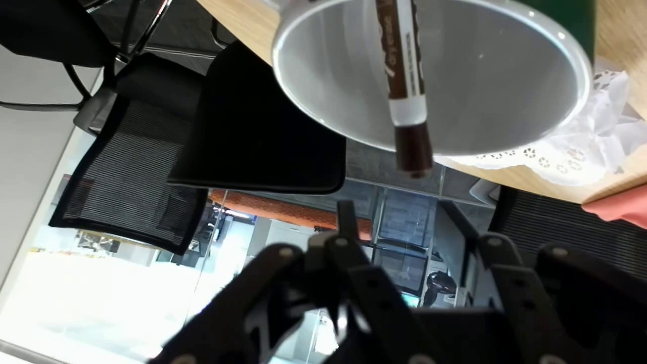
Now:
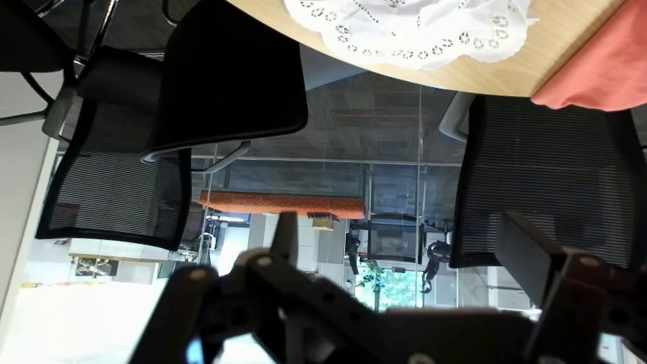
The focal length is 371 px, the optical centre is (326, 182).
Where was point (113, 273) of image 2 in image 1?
[114, 250]
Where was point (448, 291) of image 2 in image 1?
hidden
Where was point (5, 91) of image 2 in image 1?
[44, 68]
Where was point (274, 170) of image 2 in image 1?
hidden
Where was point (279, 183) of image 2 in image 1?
hidden
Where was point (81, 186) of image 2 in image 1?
[101, 179]
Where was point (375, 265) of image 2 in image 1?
hidden
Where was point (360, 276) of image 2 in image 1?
hidden
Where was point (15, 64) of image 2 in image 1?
[61, 56]
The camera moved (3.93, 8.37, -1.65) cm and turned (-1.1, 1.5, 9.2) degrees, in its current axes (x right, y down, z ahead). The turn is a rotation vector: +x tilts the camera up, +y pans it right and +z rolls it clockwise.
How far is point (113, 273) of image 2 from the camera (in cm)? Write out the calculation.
Same point in image 1: (114, 250)
Lens distortion: small
Corrected for the turn = (114, 250) rotated by (1.1, -1.5, -9.2) degrees = (115, 278)
Disparity in y = 278 − 273 = 5 px, too small to triangulate
Depth ≈ 456.6 cm
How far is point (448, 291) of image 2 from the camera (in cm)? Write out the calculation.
Same point in image 1: hidden, so can't triangulate
Depth ≈ 442.5 cm
